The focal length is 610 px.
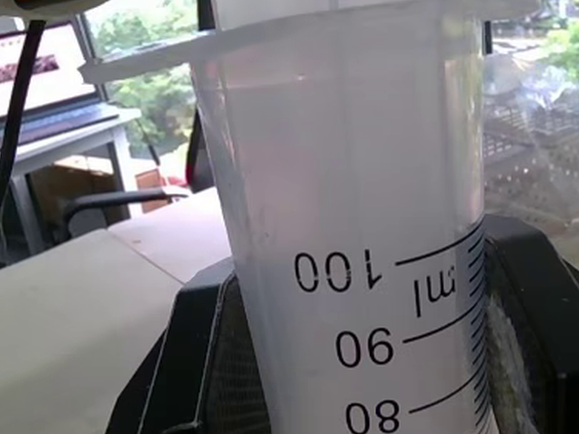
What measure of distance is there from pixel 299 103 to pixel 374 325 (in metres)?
0.028

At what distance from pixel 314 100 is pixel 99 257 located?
0.514 m

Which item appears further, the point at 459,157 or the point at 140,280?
the point at 140,280

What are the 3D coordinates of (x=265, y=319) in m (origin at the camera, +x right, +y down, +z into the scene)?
(-0.003, 0.013, 0.080)

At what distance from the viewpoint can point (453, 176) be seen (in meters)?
0.074

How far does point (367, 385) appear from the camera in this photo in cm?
7.7

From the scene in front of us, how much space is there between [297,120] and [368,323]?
0.086 ft

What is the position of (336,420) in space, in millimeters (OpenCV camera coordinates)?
(6, 27, 80)

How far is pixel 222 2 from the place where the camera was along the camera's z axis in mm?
75

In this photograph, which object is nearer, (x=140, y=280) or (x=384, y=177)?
(x=384, y=177)

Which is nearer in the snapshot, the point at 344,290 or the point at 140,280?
the point at 344,290

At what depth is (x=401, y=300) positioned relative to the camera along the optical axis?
2.93 inches

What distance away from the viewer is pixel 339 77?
67 mm

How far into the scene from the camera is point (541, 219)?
0.405m

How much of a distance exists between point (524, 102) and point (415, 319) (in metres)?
0.381

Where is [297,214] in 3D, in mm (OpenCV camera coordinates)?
(1, 0, 73)

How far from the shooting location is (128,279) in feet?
1.633

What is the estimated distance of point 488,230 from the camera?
8.5 centimetres

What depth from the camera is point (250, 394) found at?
3.25 inches

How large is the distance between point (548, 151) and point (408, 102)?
0.367m
